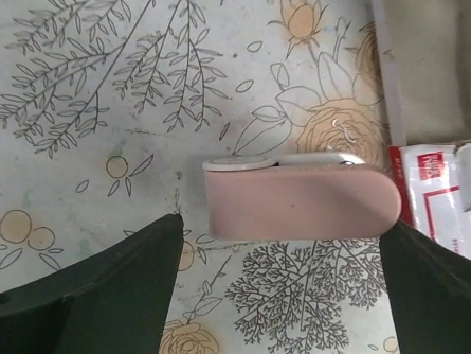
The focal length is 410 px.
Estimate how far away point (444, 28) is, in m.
0.165
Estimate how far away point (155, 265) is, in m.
0.119
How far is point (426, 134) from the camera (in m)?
0.170
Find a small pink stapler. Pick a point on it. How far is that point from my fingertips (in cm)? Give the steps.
Where the fingertips would meet: pixel (279, 223), depth ≈ 14.9 cm
Small pink stapler: pixel (313, 195), depth ≈ 12.6 cm
Ahead = object depth − fingertip depth = 12.6 − 14.9 = -2.3 cm
Right of the fingertips ≈ 1.1 cm
Down from the fingertips ≈ -1.1 cm
Distance = √(ahead² + right² + down²) = √((-2.3)² + 1.1² + (-1.1)²) = 2.8 cm
